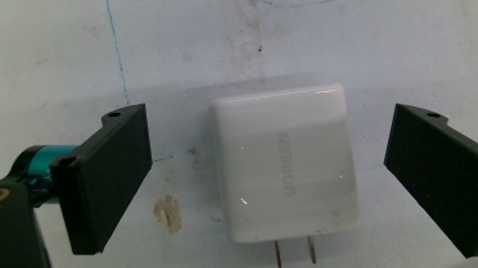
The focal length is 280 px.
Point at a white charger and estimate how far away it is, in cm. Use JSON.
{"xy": [285, 164], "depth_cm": 9.3}
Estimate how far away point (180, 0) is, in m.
0.121
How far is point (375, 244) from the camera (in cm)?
11.8
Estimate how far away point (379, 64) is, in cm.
11.9
